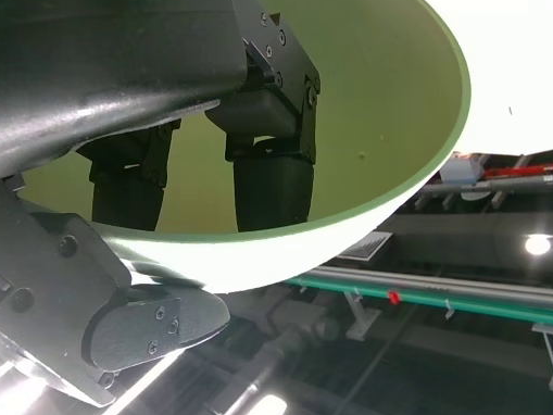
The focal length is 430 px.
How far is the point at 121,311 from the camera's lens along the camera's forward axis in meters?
0.094

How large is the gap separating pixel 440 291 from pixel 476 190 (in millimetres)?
1035

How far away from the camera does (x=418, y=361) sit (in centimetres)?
250.2

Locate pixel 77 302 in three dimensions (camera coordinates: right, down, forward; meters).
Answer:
(-0.042, 0.020, 0.087)

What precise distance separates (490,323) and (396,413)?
743 millimetres

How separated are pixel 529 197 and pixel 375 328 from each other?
1316 millimetres

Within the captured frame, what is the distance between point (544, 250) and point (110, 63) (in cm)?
290.7

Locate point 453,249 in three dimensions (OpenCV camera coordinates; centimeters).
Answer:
(113.0, 26.7, 277.3)

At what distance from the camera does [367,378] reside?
256.6 centimetres

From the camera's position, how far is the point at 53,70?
0.194 feet

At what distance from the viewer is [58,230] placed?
0.085 metres

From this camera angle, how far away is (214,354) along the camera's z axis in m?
3.285

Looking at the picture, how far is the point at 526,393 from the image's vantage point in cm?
214.4

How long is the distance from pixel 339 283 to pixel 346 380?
1.938 feet

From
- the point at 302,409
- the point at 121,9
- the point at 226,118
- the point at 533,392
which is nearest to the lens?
the point at 121,9

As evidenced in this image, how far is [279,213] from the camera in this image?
0.419 ft

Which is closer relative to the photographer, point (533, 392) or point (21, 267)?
point (21, 267)

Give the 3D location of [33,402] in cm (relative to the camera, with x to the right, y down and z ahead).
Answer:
(-192.1, 154.0, 325.7)

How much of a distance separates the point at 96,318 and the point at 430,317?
9.270 ft

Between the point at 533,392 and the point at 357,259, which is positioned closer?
the point at 533,392

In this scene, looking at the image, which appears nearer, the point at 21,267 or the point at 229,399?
the point at 21,267

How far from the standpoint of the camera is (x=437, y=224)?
2820 mm

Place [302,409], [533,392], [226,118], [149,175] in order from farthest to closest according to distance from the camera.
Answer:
[302,409] → [533,392] → [149,175] → [226,118]
